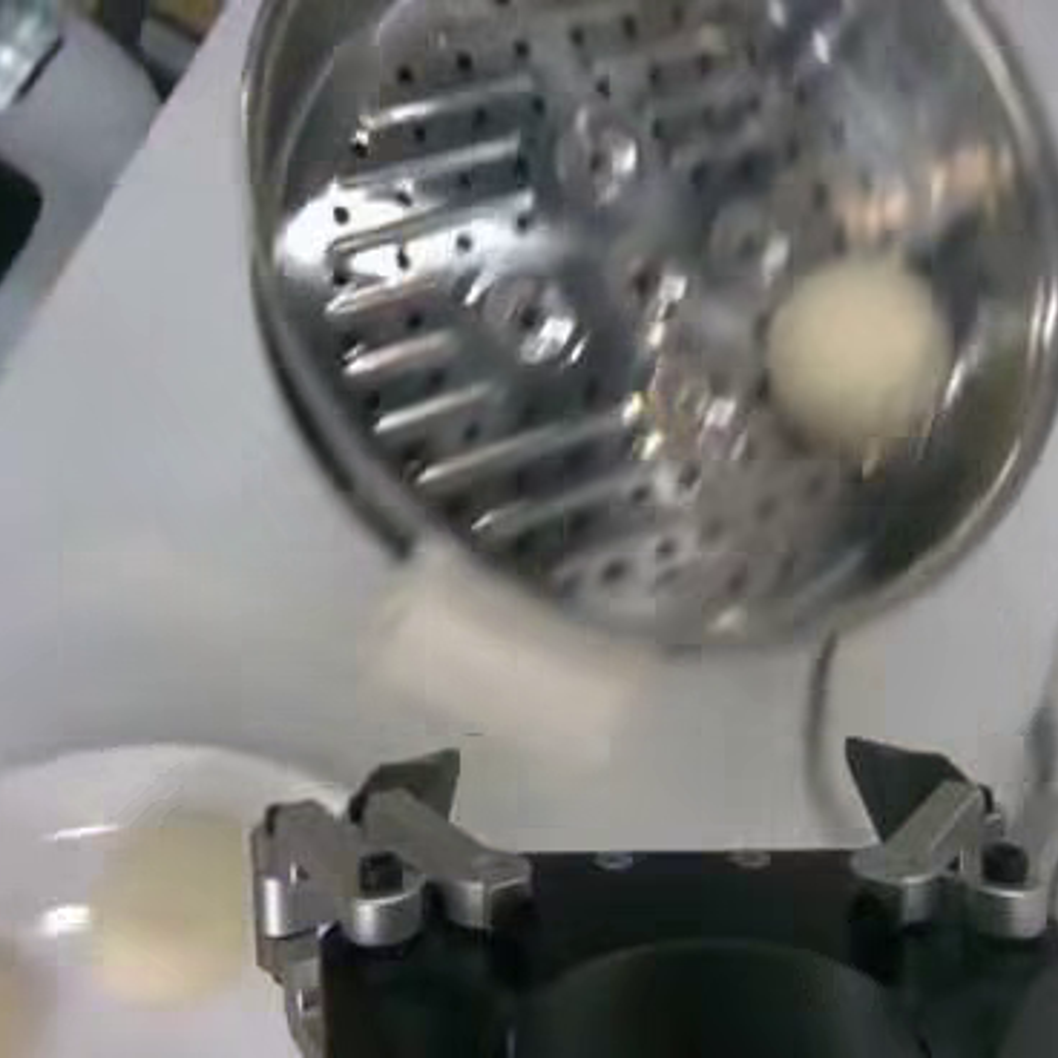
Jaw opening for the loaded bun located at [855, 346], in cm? Approximately 7.0 cm.
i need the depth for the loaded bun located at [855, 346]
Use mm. Approximately 360 mm.
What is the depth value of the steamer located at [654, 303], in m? Approximately 0.378 m.
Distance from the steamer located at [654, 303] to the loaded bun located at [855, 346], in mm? Approximately 81 mm.
